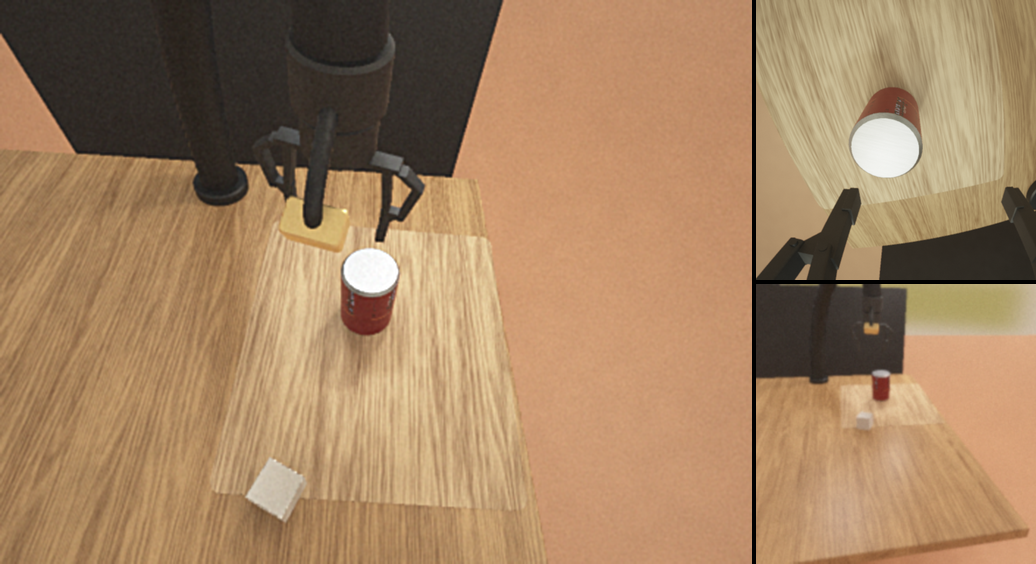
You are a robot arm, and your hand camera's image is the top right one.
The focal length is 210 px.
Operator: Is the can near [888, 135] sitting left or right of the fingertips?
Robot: Left.
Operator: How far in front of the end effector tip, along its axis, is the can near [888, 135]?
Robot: Roughly 8.5 centimetres.
